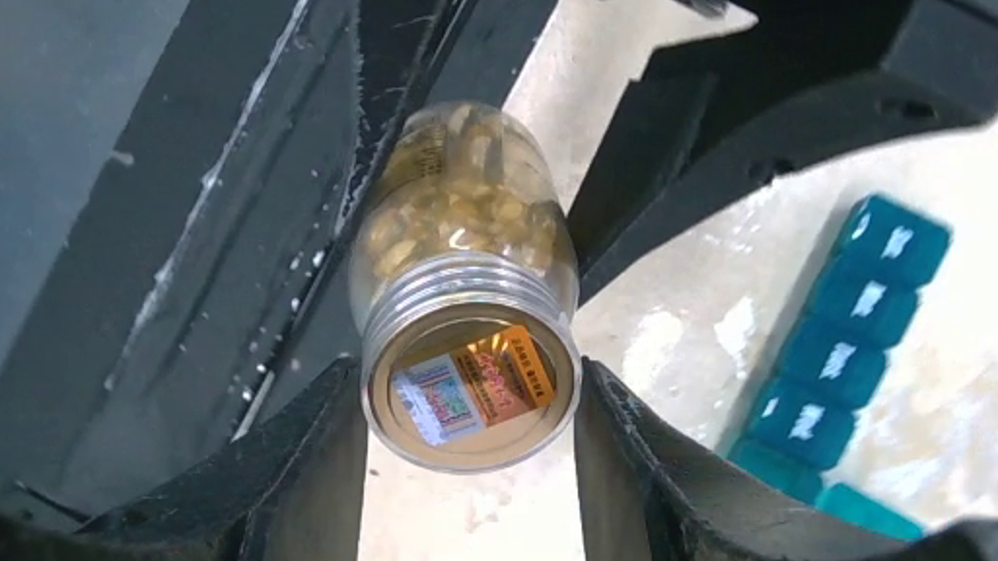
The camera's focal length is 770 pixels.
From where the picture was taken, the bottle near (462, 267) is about 138 mm away.
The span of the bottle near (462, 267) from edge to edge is 49 mm.
